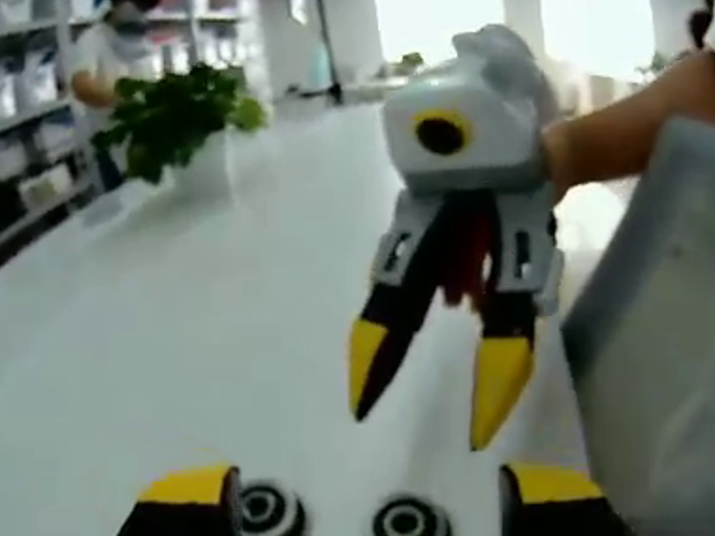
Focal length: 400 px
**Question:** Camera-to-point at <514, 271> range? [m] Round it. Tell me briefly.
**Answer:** The depth is 0.17 metres.

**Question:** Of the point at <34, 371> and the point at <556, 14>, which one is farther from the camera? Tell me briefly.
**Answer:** The point at <556, 14>.

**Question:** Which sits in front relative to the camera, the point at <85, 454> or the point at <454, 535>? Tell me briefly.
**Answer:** The point at <454, 535> is closer.

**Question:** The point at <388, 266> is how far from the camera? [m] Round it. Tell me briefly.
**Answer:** It's about 0.21 metres away.

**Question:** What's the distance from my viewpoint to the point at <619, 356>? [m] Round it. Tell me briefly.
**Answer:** The depth is 0.24 metres.

